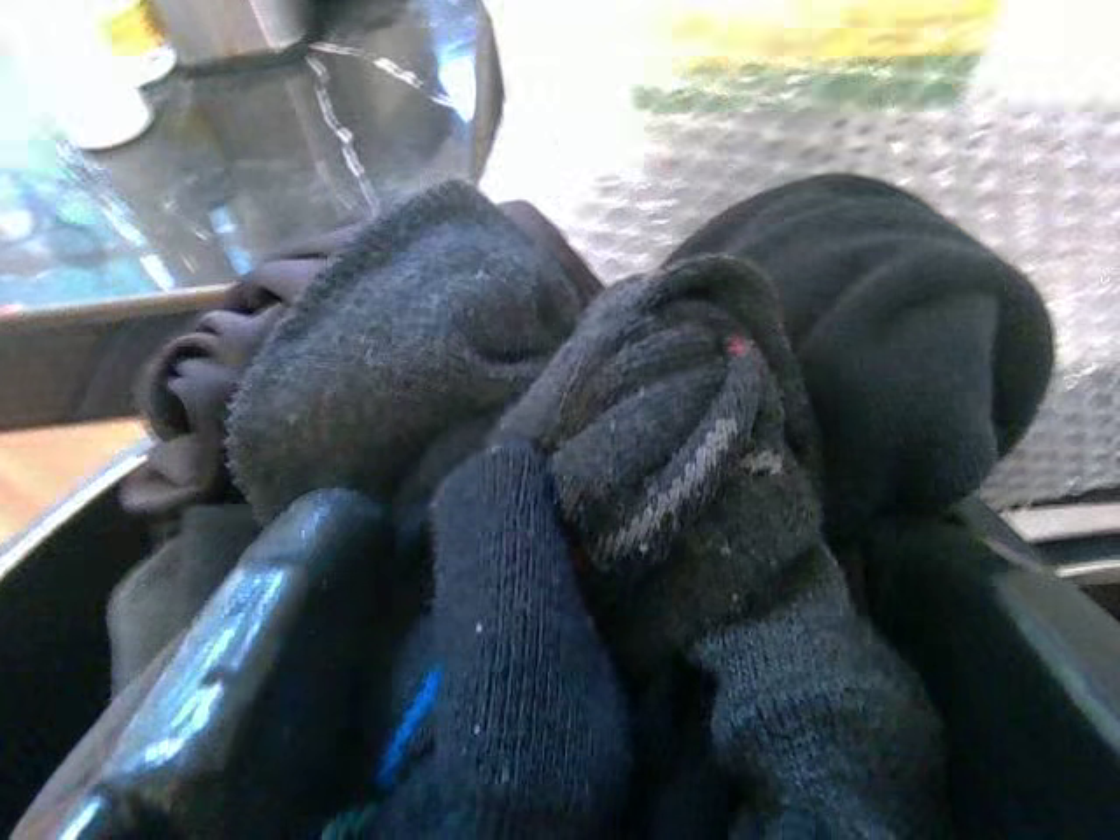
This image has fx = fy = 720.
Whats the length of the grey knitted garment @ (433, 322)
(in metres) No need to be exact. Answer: 0.06 metres
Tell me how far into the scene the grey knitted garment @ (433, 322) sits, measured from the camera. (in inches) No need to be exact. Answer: 4 inches
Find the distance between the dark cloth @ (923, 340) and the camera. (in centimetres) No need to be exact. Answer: 9 centimetres
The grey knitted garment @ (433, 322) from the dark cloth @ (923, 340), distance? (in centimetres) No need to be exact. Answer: 6 centimetres
